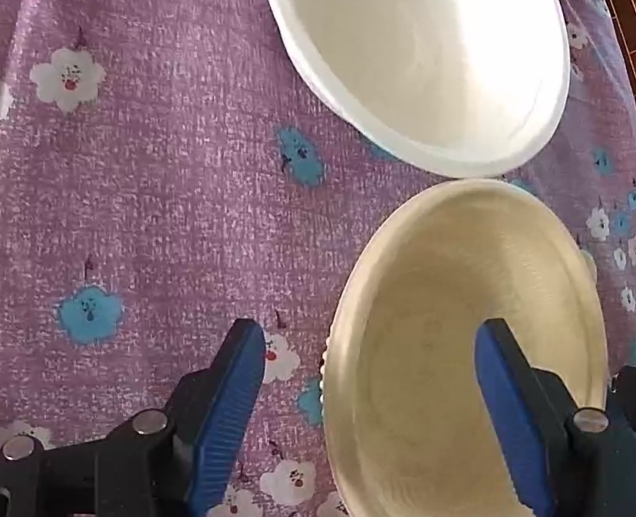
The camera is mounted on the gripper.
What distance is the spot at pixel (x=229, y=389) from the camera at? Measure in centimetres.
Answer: 9.5 cm.
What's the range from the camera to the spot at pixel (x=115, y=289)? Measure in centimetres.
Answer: 13.5 cm.
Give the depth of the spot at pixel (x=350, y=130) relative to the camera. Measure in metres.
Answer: 0.188 m.
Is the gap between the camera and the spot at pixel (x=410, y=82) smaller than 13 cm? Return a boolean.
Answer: False
